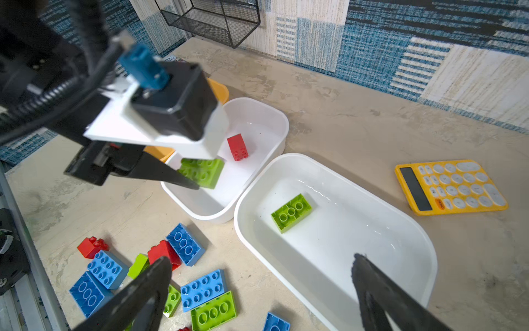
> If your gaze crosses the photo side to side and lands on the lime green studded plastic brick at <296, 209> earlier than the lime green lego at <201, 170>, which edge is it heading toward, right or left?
left
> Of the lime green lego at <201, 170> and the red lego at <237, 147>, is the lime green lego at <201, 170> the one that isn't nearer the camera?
no
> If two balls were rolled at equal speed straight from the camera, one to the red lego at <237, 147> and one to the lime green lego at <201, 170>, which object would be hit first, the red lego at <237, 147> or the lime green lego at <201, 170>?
the lime green lego
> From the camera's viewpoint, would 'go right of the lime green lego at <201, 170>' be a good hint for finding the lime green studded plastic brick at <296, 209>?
yes
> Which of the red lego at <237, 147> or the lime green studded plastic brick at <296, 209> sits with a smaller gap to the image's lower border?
the lime green studded plastic brick
